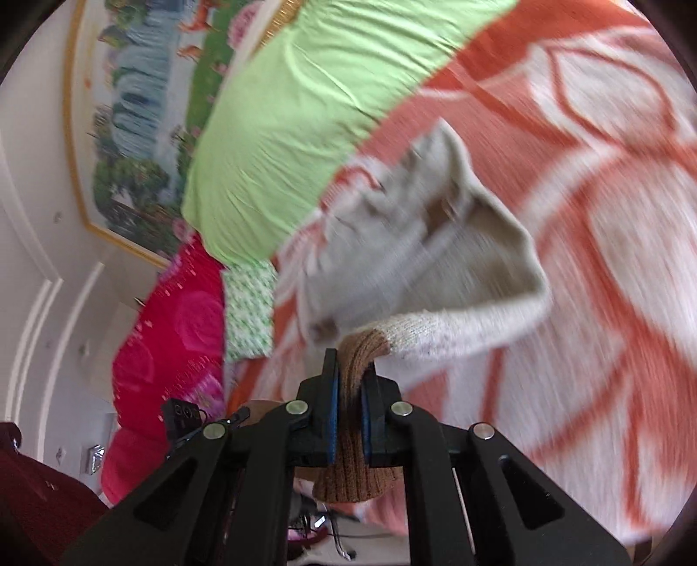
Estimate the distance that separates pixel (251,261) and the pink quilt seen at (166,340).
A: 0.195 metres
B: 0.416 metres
B: 0.416 metres
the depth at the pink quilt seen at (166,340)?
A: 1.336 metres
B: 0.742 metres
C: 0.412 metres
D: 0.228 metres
B: 0.742 metres
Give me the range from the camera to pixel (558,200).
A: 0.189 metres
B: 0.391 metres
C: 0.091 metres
A: 0.189 metres
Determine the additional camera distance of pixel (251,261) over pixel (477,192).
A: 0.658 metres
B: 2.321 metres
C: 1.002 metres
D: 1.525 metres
A: 0.658 metres
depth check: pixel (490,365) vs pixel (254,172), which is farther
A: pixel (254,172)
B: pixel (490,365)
A: pixel (254,172)
